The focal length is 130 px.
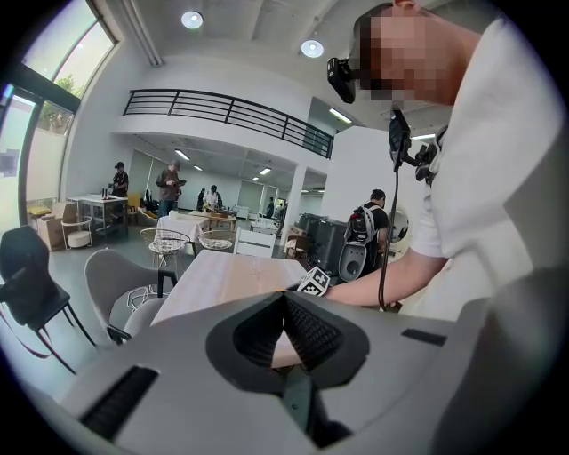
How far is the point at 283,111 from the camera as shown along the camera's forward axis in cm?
315.7

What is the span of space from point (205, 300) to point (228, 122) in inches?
149.10

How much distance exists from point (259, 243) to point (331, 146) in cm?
408.1

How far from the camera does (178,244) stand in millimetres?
1296

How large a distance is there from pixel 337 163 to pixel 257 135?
7.496 ft

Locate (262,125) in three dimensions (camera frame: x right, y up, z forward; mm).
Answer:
(-539, 2607, 2998)

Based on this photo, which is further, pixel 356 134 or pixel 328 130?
pixel 328 130

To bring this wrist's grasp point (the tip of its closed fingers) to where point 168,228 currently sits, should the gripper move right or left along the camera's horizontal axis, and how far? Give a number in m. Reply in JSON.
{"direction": "left", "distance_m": 1.658}

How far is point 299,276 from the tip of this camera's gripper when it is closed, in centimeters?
72.9

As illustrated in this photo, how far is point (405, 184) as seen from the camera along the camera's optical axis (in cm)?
179.1

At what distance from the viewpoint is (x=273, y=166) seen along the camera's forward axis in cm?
452.1

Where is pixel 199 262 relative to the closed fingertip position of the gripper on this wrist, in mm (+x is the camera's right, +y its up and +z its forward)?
(-477, -153, 558)

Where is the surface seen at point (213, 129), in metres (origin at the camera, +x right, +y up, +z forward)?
(-1.653, 2.300, 2.576)

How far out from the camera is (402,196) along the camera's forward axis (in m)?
1.85

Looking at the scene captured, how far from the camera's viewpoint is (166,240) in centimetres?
135.3

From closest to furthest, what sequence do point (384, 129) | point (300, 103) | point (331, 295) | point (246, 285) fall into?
point (331, 295) < point (246, 285) < point (300, 103) < point (384, 129)

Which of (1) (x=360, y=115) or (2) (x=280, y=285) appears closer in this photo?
(2) (x=280, y=285)

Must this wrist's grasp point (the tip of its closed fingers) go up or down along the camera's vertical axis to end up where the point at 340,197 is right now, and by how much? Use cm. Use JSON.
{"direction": "up", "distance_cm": 77.2}

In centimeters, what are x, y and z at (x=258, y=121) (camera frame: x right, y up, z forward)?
(-65.7, 273.2, 295.4)

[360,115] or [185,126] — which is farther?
[360,115]

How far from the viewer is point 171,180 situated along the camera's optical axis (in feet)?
7.05

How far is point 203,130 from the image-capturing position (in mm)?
2488

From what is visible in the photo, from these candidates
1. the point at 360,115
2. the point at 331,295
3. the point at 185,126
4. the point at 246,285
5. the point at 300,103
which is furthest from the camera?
the point at 360,115

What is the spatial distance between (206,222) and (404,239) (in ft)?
11.00

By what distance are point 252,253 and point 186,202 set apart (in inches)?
262.49

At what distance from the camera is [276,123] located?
3.09m

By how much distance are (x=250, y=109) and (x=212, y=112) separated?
3.125 ft
